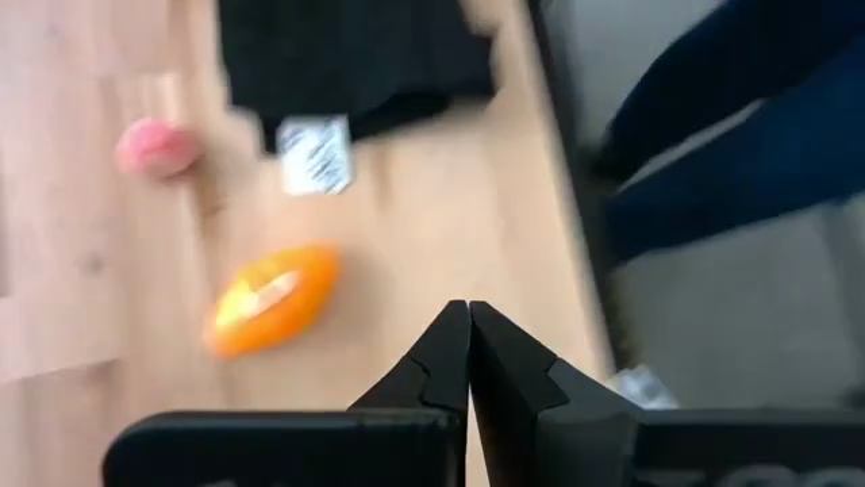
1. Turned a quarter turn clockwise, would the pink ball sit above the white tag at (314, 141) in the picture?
yes
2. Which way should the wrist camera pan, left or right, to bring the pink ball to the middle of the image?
left
